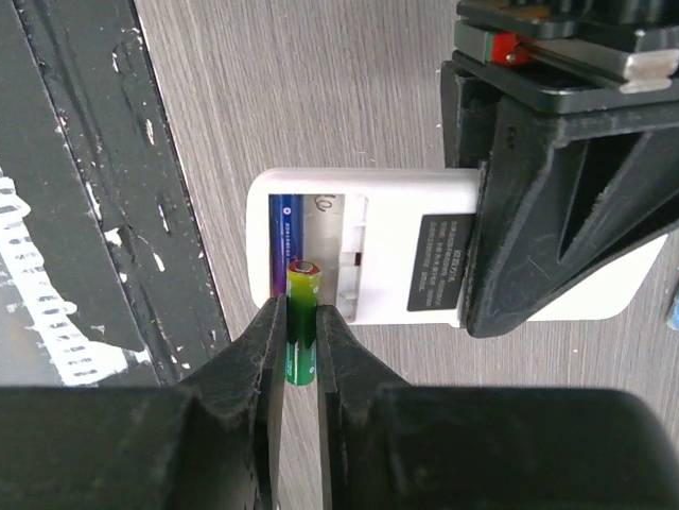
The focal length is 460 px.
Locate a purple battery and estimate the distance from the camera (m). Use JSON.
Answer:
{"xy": [285, 237], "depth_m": 0.138}

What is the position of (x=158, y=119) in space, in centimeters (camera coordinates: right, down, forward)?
(-11.1, -8.3, 27.5)

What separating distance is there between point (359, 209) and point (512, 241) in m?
0.043

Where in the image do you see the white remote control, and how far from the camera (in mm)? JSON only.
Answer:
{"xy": [382, 227], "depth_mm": 137}

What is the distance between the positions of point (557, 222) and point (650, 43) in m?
0.056

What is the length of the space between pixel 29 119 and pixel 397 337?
298 millimetres

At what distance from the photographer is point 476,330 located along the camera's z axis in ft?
0.494

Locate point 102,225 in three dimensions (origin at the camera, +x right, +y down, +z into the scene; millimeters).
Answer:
(-156, -19, 292)

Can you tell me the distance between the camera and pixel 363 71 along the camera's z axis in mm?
289

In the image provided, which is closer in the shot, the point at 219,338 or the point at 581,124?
the point at 581,124

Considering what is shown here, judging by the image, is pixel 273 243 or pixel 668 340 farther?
pixel 668 340

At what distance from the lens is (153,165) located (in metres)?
0.284

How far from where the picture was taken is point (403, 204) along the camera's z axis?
5.27 inches

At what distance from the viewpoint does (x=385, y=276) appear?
0.481 ft

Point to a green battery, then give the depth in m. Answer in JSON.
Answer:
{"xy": [301, 324], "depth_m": 0.135}

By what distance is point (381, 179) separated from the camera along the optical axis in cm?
13.3

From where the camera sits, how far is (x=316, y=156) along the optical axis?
30.5 cm

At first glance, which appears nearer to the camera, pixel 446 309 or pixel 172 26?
pixel 446 309

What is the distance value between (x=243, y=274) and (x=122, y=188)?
10.0cm

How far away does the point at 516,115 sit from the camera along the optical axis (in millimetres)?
106
